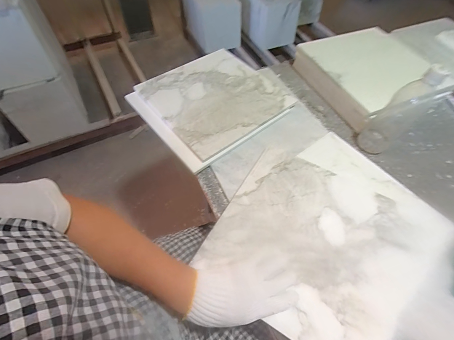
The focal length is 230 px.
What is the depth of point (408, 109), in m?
0.455
